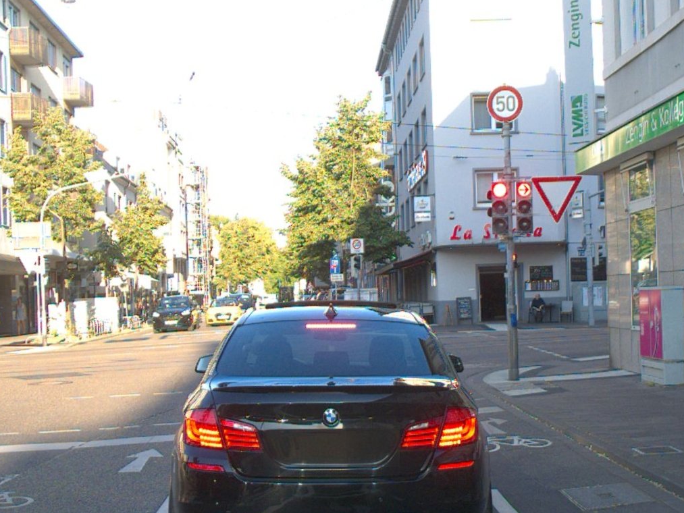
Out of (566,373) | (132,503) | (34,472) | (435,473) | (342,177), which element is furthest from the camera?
(342,177)

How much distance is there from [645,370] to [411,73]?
1634 inches

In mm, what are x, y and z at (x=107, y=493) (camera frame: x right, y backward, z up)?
(-1870, -8658, -1801)

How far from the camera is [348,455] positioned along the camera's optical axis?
560 cm

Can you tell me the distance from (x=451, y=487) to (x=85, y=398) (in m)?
12.3

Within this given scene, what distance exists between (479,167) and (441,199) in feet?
6.93

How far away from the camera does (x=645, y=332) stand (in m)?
15.9

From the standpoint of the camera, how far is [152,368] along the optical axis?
23.3m

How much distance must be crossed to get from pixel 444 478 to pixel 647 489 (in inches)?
122

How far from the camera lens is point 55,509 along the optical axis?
8008 mm

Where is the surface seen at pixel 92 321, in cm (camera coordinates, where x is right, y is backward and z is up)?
(-1135, -4986, -285)

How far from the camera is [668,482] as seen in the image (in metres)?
8.12

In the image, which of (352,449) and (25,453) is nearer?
(352,449)

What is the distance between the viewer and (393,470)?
5486mm

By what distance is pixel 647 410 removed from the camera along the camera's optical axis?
1226 cm

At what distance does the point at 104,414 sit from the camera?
47.4ft

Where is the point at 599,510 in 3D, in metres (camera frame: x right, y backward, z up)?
(1.80, -7.54, -1.69)

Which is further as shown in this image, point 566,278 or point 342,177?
point 342,177

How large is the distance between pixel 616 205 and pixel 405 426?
45.5 feet

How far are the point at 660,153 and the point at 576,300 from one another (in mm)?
31170

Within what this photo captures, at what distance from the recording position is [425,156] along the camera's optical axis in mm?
49668

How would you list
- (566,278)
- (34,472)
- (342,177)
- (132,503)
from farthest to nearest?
(342,177)
(566,278)
(34,472)
(132,503)

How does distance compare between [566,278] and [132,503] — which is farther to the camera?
[566,278]
